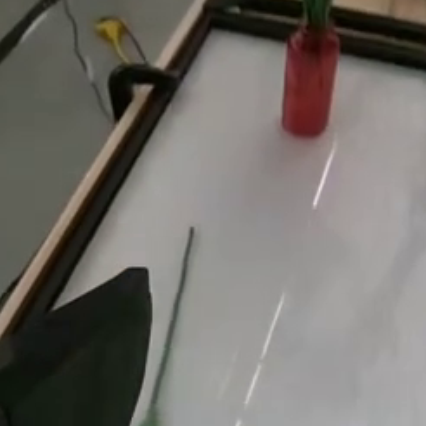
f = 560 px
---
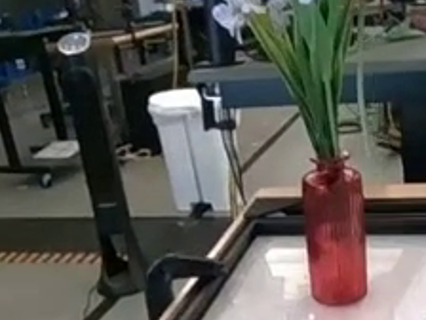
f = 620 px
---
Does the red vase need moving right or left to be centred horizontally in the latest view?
left
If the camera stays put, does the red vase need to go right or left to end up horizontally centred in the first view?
left
